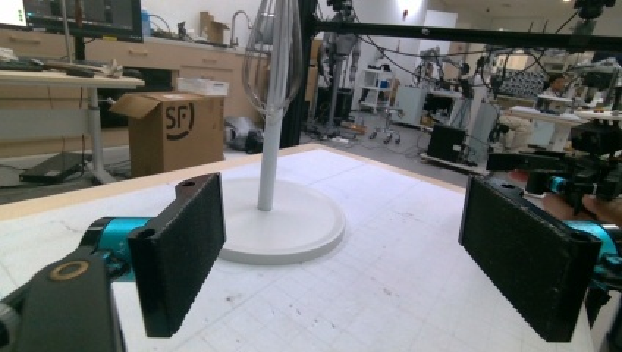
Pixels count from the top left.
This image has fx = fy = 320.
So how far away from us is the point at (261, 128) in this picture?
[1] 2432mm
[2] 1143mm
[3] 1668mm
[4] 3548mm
[4]

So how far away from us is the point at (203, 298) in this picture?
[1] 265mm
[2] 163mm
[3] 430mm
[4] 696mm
[1]

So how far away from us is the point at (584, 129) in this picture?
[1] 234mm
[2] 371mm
[2]

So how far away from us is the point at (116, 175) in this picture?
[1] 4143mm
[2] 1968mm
[2]

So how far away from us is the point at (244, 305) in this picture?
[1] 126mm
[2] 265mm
[2]

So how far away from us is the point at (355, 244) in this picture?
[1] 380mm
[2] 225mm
[1]

